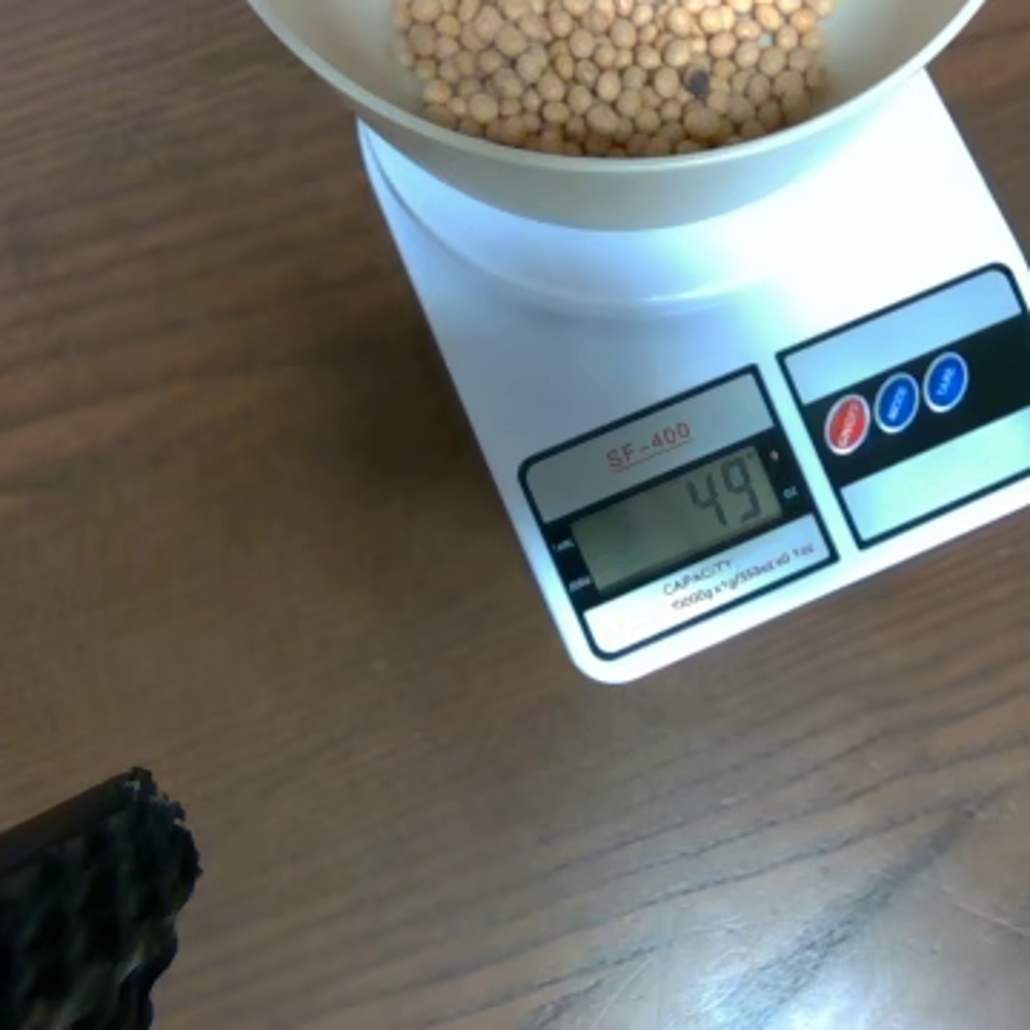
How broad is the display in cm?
Maybe 1.9 cm.
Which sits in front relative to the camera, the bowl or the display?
The bowl, by the look of it.
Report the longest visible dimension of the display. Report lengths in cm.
Best guess, 5.2 cm.
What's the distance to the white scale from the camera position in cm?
I'd estimate 24.3 cm.
